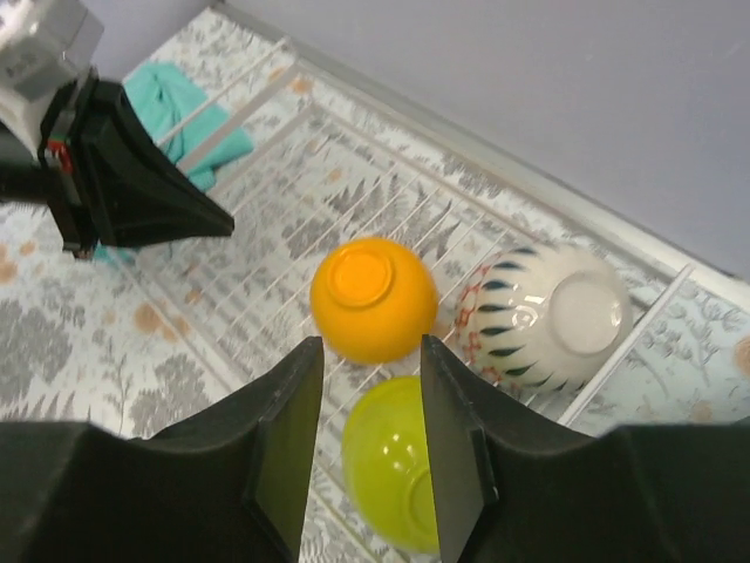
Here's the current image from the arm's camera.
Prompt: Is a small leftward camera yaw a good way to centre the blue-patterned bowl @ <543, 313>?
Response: No

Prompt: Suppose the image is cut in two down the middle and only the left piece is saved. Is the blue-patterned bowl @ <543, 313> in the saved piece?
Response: No

